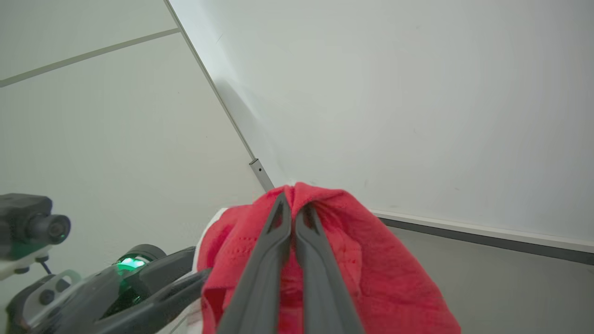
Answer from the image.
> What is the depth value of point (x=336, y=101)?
Around 28.7in.
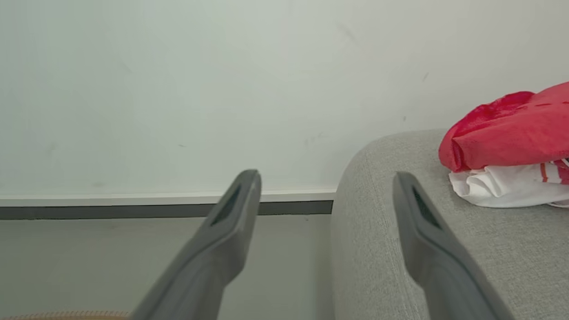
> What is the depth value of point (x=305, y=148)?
Around 29.6in.
